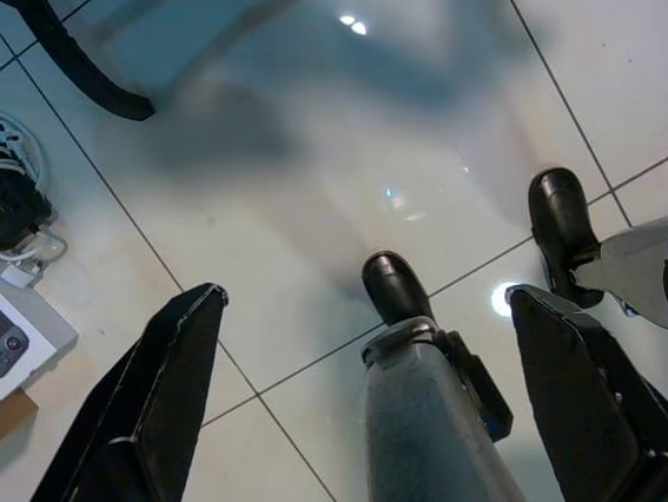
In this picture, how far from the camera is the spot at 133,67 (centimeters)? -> It's roughly 62.4 centimeters from the lens.
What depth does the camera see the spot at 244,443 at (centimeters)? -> 74.1 centimeters, roughly.
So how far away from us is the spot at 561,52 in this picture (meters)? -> Maybe 0.601 meters.
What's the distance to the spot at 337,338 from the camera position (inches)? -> 27.7 inches, roughly.
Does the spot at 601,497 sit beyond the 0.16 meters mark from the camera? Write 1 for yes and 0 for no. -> 0
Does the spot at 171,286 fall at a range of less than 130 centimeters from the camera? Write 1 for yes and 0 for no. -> 1
